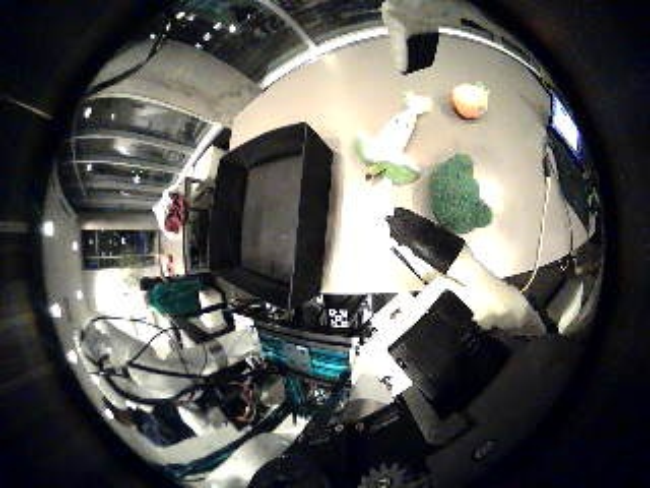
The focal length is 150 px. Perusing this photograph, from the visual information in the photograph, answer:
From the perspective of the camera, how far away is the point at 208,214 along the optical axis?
2.096 metres

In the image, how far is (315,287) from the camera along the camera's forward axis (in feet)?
1.241

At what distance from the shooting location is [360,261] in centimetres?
36.1

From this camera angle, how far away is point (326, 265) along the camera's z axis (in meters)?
0.405

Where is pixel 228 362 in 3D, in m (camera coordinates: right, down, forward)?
(-0.299, 0.391, 0.350)

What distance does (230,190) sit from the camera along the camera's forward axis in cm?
49.5

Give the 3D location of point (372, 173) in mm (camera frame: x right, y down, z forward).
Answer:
(112, -148, 311)

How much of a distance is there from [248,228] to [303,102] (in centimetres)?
52.5

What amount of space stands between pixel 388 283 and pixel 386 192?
213mm

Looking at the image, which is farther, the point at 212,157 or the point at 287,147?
the point at 212,157

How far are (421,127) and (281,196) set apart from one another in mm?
444

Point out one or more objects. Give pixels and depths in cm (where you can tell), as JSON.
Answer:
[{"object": "empty black container", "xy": [269, 214], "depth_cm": 48.9}, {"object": "white-and-green elongated plush toy", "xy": [391, 143], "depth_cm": 28.0}, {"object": "pale table", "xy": [346, 112], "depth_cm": 36.9}, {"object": "round orange plush", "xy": [470, 100]}, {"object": "green broccoli plush", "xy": [460, 194]}]

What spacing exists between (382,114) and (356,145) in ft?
0.477

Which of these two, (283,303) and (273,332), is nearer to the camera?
(283,303)

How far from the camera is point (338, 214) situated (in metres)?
0.389

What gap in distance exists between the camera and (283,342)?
0.398 metres

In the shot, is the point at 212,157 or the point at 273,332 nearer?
the point at 273,332

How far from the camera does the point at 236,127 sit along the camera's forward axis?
0.655 meters
